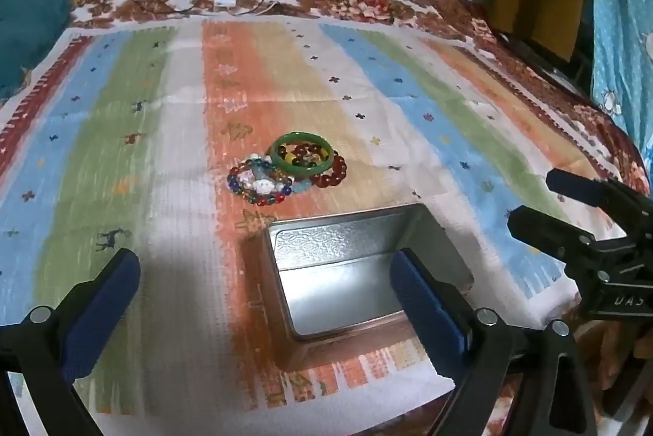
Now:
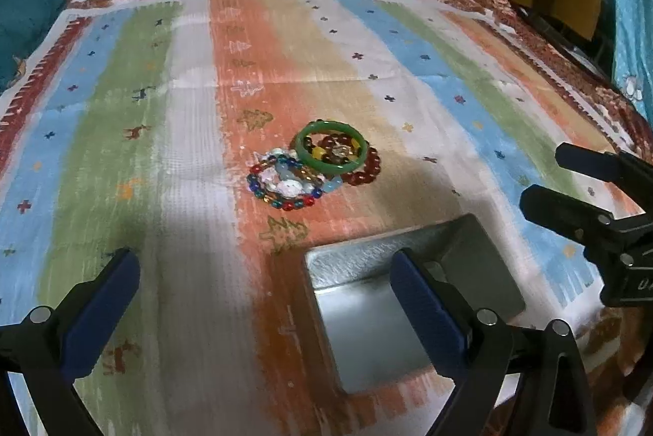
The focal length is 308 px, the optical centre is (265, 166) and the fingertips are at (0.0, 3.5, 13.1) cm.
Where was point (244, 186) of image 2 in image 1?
[224, 184]
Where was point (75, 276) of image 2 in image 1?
[72, 258]
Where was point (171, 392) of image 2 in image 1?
[150, 353]
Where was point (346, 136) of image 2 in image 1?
[316, 146]
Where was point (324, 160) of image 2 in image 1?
[294, 163]
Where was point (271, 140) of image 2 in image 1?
[250, 148]
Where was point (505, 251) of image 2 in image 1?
[463, 244]
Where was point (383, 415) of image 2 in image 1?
[344, 384]
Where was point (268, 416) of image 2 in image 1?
[237, 378]
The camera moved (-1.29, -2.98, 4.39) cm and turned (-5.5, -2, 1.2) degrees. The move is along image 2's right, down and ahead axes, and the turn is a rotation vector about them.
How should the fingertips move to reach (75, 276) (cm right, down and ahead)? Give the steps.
Same point in image 1: (72, 258)
Lens distortion: too large to triangulate
Depth ≈ 21.3 cm
Right of the camera ≈ -16.1 cm
Down from the camera ≈ 9.3 cm
From the fingertips = (right, down, depth) − fingertips = (-16.1, 9.3, 21.3) − (0.0, 3.5, 13.1) = (-16.1, 5.8, 8.2) cm
Would closing now pinch that exact spot? no
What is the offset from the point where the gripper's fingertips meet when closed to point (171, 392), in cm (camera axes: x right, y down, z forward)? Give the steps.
Same point in image 1: (150, 353)
Lens distortion: too large to triangulate
Depth ≈ 16.1 cm
Right of the camera ≈ -6.3 cm
Down from the camera ≈ 15.3 cm
From the fingertips = (right, down, depth) − fingertips = (-6.3, 15.3, 16.1) − (0.0, 3.5, 13.1) = (-6.3, 11.8, 3.0) cm
Would closing now pinch that exact spot? no
